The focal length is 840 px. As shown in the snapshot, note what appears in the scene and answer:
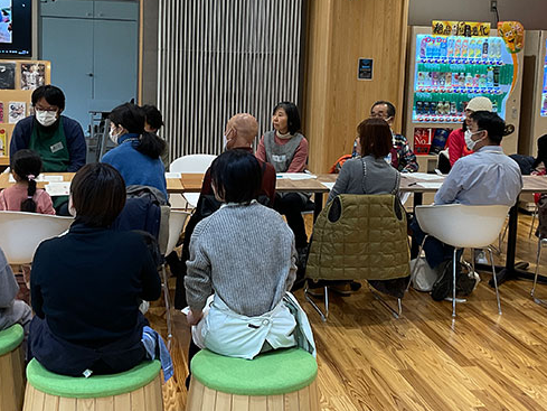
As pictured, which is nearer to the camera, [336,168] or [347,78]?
[336,168]

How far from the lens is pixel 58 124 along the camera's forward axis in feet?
18.5

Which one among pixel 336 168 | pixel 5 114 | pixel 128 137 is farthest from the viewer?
pixel 5 114

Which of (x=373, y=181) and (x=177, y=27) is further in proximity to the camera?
(x=177, y=27)

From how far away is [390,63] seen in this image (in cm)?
796

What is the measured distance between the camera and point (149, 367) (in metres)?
3.05

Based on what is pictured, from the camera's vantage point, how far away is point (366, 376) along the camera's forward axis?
14.0 feet

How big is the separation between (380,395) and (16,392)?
1.68 meters

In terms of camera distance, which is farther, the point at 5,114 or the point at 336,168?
the point at 5,114

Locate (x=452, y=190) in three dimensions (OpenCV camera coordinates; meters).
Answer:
(1.13, -0.09, 5.30)

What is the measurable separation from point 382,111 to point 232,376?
12.3 feet

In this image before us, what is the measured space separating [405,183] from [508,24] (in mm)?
3571

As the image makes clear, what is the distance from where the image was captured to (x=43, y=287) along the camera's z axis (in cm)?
290

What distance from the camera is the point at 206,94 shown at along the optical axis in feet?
27.0

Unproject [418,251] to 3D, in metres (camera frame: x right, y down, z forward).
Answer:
(1.00, 0.32, 5.80)

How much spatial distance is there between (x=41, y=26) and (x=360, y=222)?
4.44m

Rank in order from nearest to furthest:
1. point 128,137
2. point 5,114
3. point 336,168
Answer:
point 128,137 < point 336,168 < point 5,114

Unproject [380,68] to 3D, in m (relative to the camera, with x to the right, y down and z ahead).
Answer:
(1.02, -1.29, 7.94)

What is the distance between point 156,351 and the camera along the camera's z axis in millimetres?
3184

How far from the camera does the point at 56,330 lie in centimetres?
292

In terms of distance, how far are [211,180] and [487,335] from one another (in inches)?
96.1

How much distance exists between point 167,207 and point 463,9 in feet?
18.7

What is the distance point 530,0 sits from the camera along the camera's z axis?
9.30 meters
